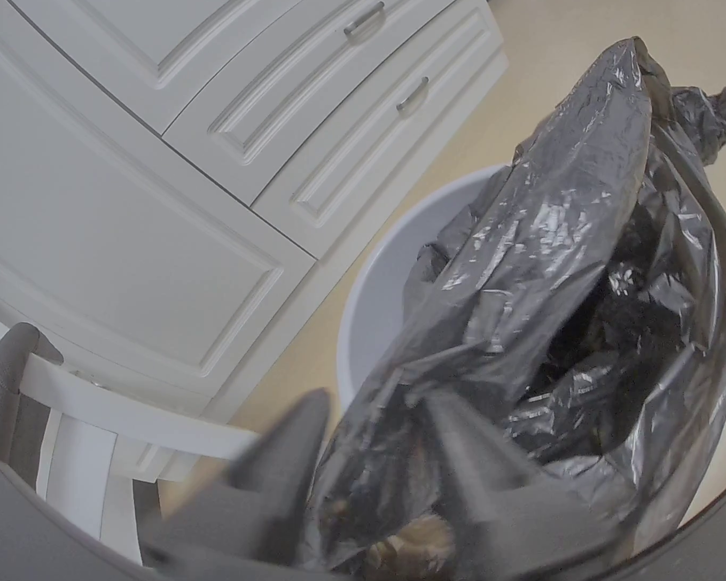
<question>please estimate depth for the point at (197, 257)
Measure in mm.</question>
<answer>Depth: 437 millimeters.</answer>
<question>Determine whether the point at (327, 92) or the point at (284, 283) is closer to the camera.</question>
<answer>The point at (327, 92).</answer>
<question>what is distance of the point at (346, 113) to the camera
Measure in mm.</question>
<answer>About 447 millimeters.</answer>
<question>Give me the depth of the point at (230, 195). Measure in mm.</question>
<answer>420 millimeters, roughly.</answer>
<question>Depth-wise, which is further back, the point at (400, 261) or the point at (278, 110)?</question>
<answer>My answer is the point at (278, 110).</answer>
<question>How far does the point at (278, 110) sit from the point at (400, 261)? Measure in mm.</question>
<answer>Just about 355 millimeters.</answer>
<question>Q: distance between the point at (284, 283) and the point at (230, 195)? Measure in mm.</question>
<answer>My estimate is 202 millimeters.</answer>
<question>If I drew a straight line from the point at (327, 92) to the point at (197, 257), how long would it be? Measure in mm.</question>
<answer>Close to 367 millimeters.</answer>
